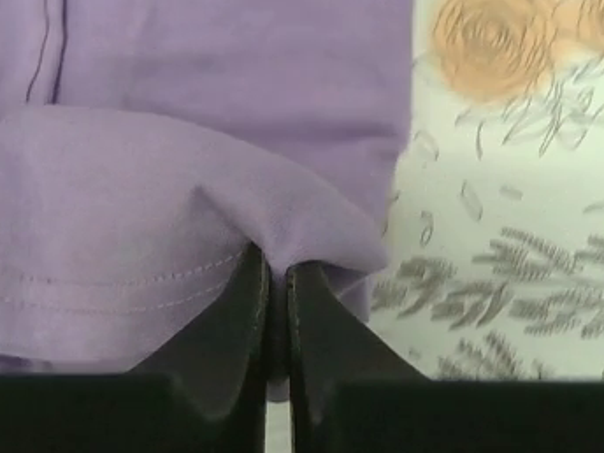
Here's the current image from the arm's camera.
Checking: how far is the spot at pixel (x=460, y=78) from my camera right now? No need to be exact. Close to 23 cm.
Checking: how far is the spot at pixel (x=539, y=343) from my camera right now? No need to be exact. Close to 24 cm.
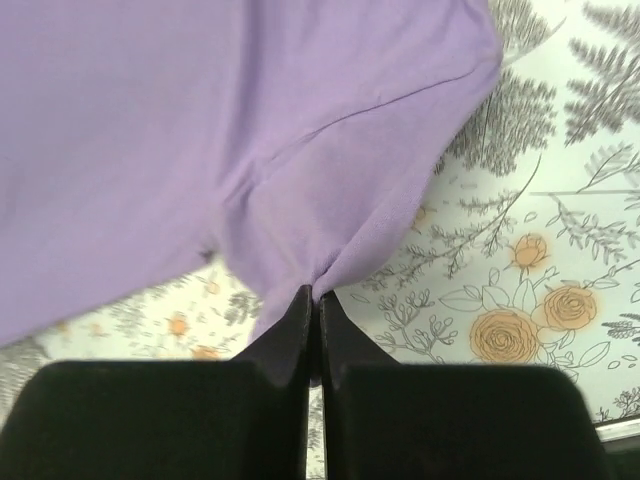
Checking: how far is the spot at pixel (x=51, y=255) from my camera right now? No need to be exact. Close to 35 cm.
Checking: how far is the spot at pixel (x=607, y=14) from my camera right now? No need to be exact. Close to 20 cm.
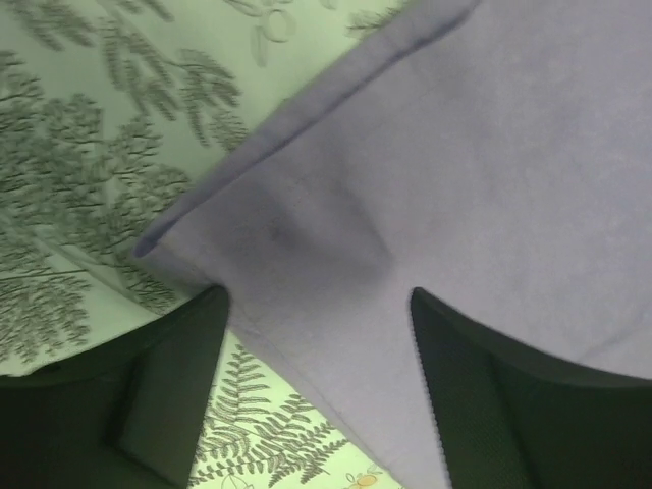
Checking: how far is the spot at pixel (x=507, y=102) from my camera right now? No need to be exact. Close to 14 cm.
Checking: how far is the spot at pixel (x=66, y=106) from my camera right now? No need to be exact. Close to 11 cm.
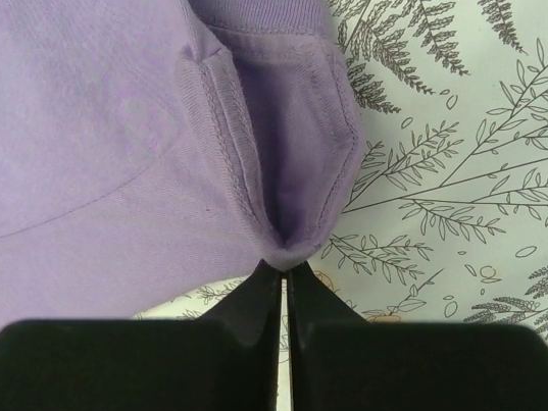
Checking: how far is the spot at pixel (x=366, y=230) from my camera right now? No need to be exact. Close to 17 cm.
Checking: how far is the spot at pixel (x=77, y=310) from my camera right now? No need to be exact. Close to 22 cm.
